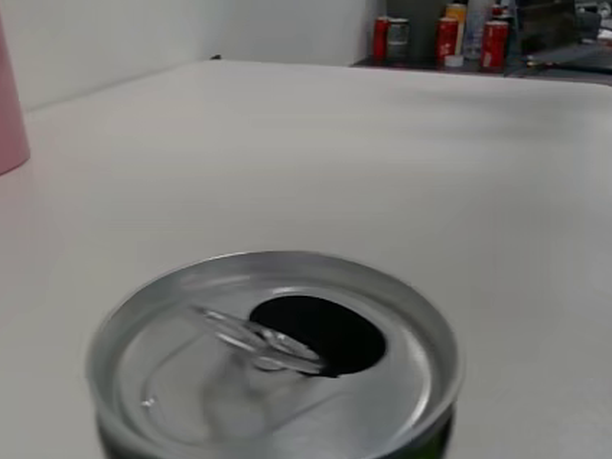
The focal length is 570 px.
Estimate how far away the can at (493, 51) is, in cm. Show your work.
Physical size ≈ 11.8 cm
Opposite edges: (491, 70), (497, 20)
Apparent size = √((497 − 491)² + (70 − 20)²) = 50 px
Distance = focal length × physical size / apparent size = 570 × 11.8 / 50 = 134.5 cm
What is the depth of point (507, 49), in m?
1.481
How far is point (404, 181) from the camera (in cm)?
42.8
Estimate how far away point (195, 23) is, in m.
0.878
